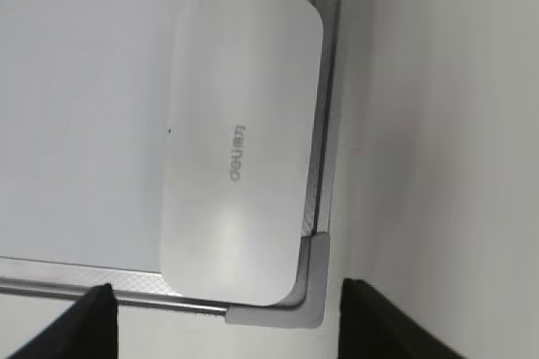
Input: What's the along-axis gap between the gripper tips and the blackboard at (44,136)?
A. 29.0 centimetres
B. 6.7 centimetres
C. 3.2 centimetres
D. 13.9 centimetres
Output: D.
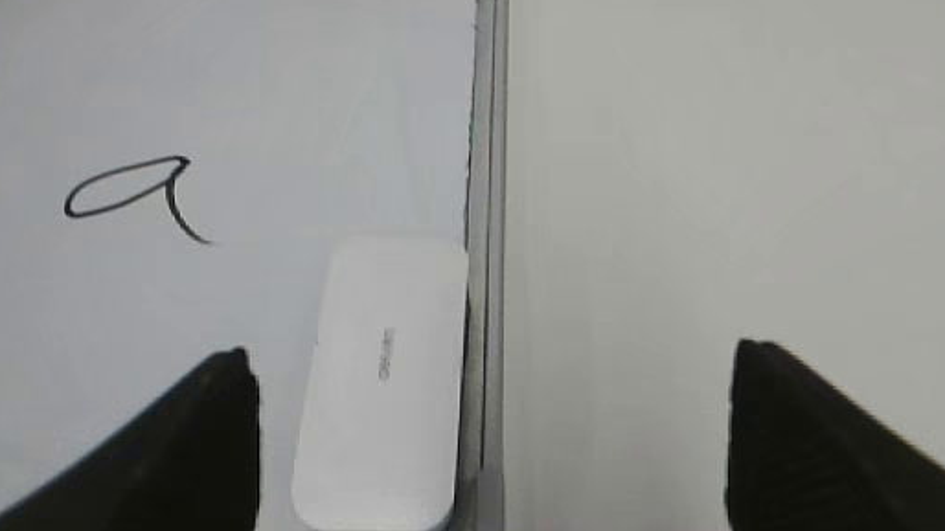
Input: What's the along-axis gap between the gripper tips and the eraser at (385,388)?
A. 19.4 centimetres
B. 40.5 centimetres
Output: A.
